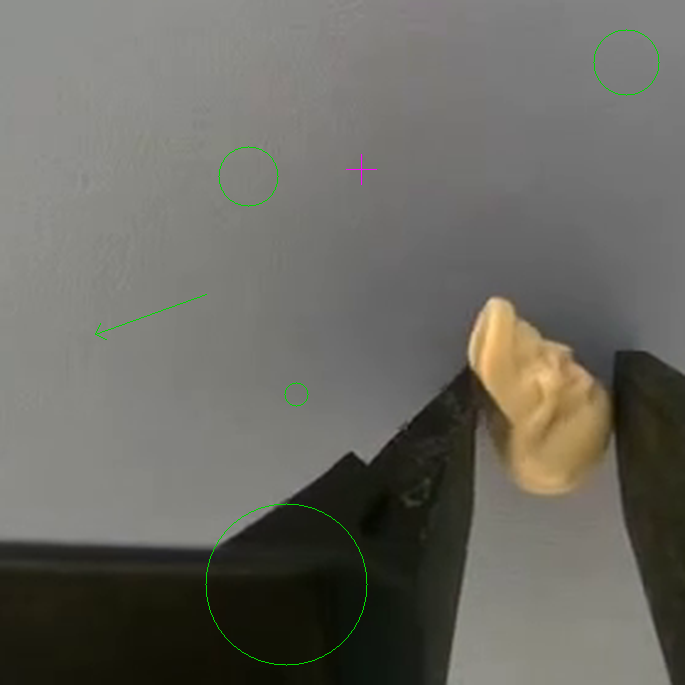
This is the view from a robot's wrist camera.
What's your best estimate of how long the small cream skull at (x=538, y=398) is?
It comes to about 2.6 cm.

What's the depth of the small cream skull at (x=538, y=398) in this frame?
It's about 9.7 cm away.

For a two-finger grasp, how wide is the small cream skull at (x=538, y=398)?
Somewhere near 1.3 cm.

